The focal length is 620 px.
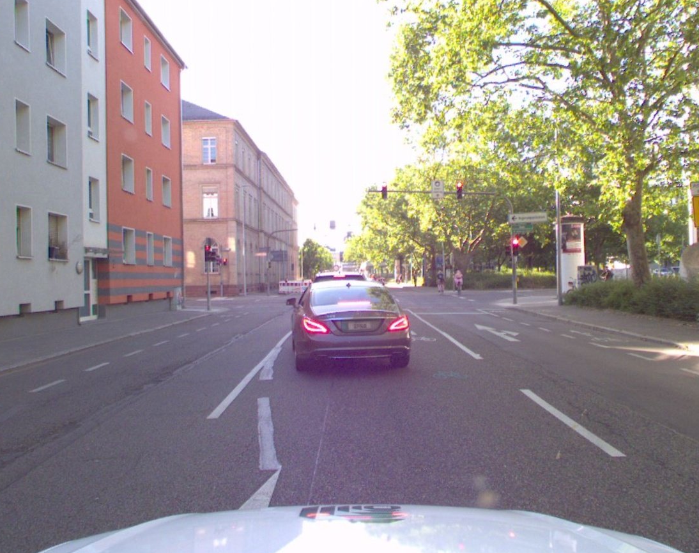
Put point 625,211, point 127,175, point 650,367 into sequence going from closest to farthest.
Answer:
point 650,367 → point 625,211 → point 127,175

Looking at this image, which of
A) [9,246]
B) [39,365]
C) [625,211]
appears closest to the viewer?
[39,365]

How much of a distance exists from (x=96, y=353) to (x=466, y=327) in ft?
32.2

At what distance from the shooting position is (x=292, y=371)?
32.0 feet

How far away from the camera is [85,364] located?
11606 millimetres

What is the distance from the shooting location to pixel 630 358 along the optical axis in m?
11.0

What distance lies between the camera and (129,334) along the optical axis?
1740cm

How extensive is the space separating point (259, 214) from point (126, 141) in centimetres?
3667

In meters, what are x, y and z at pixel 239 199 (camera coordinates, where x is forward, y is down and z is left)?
(50.55, -6.22, 9.06)

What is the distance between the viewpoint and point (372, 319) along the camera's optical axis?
9364 millimetres

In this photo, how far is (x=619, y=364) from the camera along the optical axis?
1030cm

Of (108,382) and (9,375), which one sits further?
(9,375)

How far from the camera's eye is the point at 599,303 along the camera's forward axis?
73.0 feet

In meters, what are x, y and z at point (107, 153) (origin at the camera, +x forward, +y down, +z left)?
(21.76, -4.31, 8.58)

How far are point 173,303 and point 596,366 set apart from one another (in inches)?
906

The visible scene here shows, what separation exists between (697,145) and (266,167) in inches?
1951

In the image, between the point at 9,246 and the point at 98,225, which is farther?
the point at 98,225

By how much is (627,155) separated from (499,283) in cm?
3451

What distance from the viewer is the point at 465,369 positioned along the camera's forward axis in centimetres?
974

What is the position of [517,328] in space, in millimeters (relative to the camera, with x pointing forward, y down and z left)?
(17098, 1409, -4594)

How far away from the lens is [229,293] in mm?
47976

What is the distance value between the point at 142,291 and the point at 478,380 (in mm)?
19213

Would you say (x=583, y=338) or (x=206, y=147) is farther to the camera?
(x=206, y=147)
